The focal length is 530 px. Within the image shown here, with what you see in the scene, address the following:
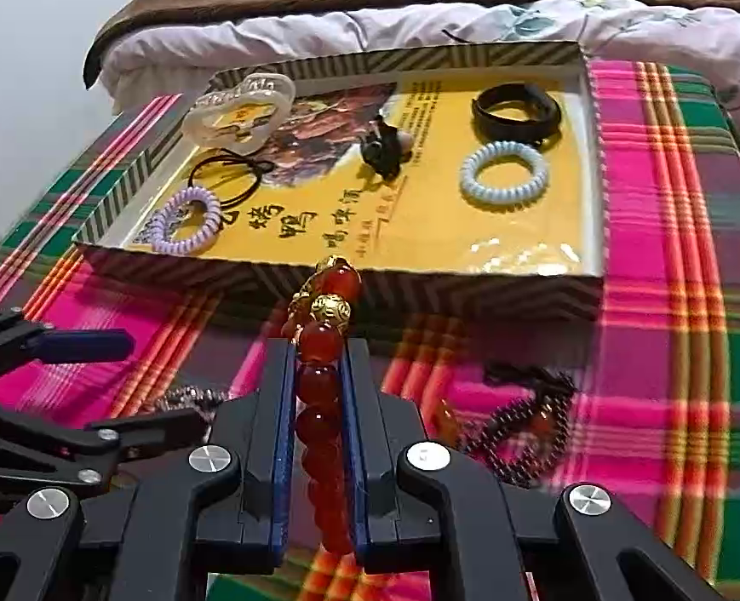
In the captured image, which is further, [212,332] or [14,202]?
[14,202]

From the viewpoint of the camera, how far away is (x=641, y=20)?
1.643 ft

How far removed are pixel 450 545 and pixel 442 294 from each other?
18.1 centimetres

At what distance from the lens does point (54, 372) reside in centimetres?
28.7

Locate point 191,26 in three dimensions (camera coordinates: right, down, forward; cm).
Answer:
(-29.2, -45.1, 74.7)

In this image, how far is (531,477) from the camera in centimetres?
19.5

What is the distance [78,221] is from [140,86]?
562 millimetres

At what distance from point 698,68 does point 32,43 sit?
5.292 ft

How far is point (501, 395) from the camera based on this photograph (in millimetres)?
223

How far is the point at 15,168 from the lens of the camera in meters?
1.231

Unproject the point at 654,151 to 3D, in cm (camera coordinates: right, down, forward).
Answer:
(18.7, -8.9, 29.4)

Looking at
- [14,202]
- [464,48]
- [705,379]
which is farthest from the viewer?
[14,202]

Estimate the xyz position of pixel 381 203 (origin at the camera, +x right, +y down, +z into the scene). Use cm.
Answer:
(0.8, -5.9, 31.5)

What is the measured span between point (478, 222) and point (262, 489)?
23.6 centimetres

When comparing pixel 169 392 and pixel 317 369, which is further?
pixel 169 392

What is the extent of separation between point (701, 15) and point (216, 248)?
61.1cm

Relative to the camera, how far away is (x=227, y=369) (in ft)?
0.870

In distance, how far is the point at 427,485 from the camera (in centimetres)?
7.8

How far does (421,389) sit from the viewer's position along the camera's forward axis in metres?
0.235

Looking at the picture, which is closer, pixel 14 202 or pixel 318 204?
pixel 318 204

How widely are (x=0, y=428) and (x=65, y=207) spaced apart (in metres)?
0.324

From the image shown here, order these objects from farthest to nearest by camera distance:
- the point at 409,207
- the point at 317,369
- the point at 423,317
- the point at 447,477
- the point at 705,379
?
the point at 409,207, the point at 423,317, the point at 705,379, the point at 317,369, the point at 447,477

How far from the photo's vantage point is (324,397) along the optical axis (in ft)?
0.381
